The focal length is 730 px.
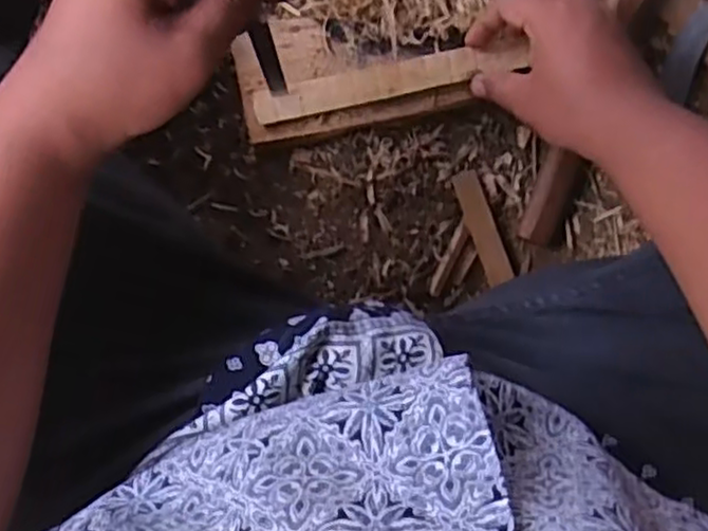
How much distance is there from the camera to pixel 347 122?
0.518 metres

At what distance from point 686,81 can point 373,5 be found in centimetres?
24.2

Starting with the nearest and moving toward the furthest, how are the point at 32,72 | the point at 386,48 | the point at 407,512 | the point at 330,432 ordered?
the point at 407,512 → the point at 330,432 → the point at 32,72 → the point at 386,48

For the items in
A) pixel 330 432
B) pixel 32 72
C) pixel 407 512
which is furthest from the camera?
pixel 32 72

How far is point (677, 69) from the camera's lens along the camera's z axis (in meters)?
0.550

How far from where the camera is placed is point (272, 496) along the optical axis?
23.2 centimetres

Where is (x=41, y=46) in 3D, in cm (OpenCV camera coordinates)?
(-12.8, -9.0, 29.9)

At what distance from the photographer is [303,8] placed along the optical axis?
0.537 metres

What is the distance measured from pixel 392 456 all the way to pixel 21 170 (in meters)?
0.178

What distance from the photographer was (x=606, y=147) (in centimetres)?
38.5

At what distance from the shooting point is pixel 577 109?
0.403 meters

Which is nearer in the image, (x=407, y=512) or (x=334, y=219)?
(x=407, y=512)

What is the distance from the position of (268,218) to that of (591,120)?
242mm

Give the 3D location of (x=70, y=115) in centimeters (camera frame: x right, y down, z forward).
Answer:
(-11.3, -5.9, 29.0)

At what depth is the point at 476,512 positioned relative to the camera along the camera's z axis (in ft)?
0.709

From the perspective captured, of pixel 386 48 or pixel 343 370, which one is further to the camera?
pixel 386 48

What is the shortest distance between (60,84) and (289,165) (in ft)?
0.837

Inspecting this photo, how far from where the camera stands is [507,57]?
0.509 metres

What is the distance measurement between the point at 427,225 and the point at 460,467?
0.326 m

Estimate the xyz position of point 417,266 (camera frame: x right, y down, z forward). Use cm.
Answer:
(4.7, 0.0, 53.9)

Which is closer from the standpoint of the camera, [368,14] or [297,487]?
[297,487]

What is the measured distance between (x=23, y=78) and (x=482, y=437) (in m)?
0.226

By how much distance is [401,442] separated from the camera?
244mm
